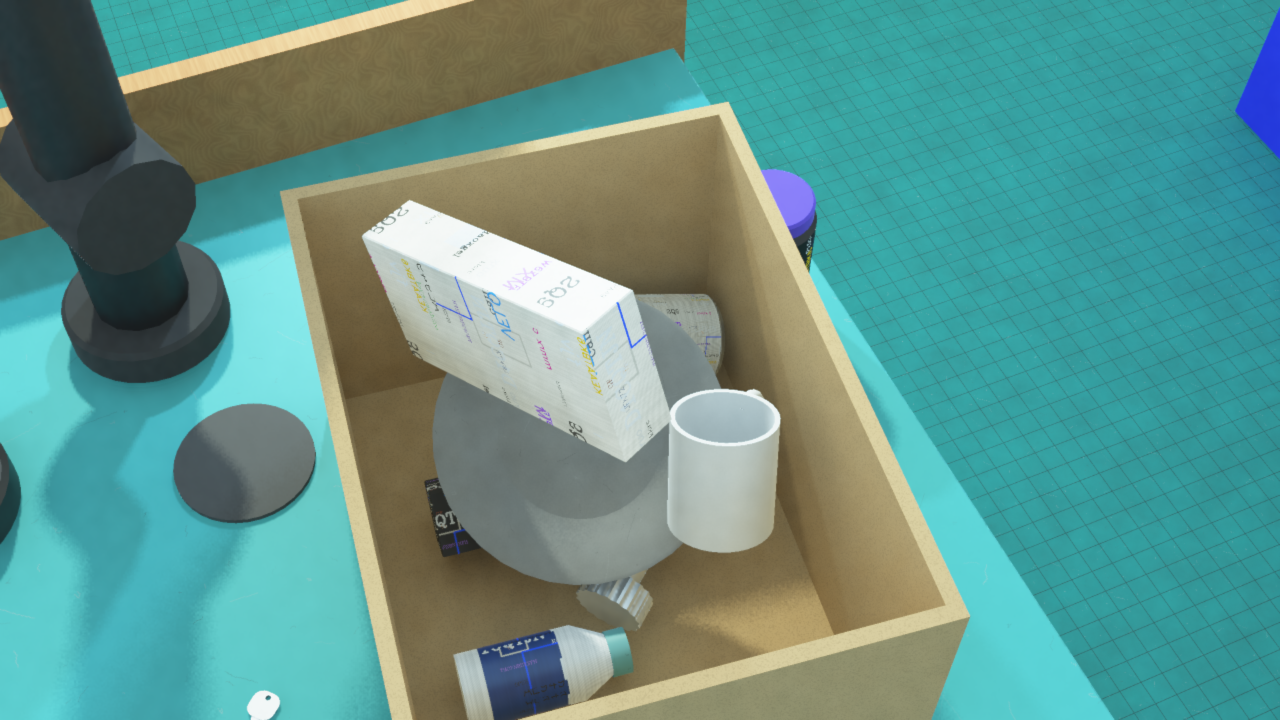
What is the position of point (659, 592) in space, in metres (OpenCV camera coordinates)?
(0.013, 0.159, 1.065)

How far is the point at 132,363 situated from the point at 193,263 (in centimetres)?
9.6

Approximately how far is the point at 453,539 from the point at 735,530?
0.21m

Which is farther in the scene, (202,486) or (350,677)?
(202,486)

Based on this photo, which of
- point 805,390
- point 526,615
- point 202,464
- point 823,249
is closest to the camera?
point 805,390

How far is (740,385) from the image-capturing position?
114.6 cm

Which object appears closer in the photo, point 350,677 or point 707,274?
point 350,677

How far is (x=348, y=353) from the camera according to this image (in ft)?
3.67

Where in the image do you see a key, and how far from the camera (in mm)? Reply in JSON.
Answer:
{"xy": [263, 706], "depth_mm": 1012}

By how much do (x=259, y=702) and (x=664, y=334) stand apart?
355 millimetres

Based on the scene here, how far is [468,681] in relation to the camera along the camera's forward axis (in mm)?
971

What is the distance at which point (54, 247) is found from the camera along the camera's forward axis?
4.104 ft

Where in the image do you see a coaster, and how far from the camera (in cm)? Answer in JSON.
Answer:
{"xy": [244, 463], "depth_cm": 112.4}

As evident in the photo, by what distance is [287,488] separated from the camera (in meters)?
1.11

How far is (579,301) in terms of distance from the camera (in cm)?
84.0

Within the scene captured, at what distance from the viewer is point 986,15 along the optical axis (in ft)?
8.40

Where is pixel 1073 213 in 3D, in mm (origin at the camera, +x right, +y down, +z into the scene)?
(637, -215, 2295)

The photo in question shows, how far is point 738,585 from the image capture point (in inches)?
42.09

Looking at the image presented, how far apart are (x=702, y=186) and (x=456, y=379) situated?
22.6 cm
